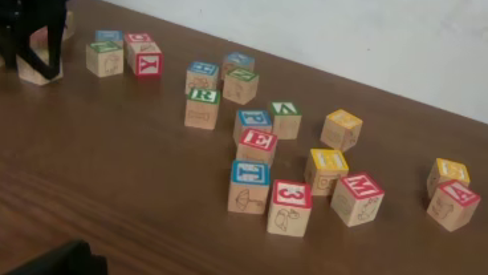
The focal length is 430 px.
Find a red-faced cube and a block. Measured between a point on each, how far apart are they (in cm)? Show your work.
Red-faced cube: at (455, 201), depth ≈ 37.6 cm
Block: at (291, 207), depth ≈ 32.7 cm
Offset in the image plane ≈ 14.2 cm
Depth offset = 37.6 - 32.7 = 4.9 cm
Total distance = √(offset in the image plane² + depth offset²) = √(14.2² + 4.9²) = 15.0 cm
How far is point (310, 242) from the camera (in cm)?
33.9
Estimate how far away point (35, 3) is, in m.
0.379
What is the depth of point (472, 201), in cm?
37.9
